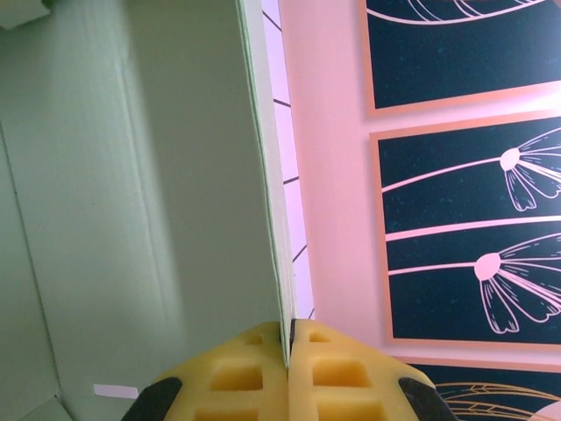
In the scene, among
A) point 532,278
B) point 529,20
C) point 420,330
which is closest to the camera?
point 529,20

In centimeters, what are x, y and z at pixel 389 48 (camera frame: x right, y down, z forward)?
(14.9, -22.5, 46.7)

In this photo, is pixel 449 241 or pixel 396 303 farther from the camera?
pixel 396 303

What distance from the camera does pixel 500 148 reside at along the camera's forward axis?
45.0 centimetres

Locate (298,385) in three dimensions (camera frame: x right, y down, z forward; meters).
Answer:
(0.003, 0.030, 0.061)

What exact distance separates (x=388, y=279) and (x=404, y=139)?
0.680 feet

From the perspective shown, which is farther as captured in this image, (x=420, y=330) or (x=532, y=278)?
(x=420, y=330)

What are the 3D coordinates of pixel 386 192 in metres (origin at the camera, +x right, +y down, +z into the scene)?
(0.154, -0.032, 0.503)

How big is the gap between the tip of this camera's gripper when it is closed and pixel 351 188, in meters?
0.441

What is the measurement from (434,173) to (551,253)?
0.601 ft

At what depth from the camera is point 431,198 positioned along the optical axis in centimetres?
48.6

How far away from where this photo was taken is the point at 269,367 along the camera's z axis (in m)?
0.068

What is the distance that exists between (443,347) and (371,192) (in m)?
0.261

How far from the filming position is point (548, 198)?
444 millimetres

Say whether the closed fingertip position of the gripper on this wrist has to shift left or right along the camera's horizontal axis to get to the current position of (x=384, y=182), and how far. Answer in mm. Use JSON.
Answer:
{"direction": "right", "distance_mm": 149}

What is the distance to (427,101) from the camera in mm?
465

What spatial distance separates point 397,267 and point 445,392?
213 mm

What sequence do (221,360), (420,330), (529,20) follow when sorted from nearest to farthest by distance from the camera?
1. (221,360)
2. (529,20)
3. (420,330)

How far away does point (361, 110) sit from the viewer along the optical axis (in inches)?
19.35

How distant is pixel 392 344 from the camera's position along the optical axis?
543 millimetres

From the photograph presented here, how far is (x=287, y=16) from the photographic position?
1.593 ft

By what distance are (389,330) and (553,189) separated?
0.973 feet

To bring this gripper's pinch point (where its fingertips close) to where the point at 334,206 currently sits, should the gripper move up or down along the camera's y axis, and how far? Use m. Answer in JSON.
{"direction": "up", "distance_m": 0.046}

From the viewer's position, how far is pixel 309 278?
51.6 cm

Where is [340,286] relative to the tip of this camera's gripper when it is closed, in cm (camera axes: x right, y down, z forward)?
(9.3, 7.9, 45.4)

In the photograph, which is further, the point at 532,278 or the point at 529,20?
the point at 532,278

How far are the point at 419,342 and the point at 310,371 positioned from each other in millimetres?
536
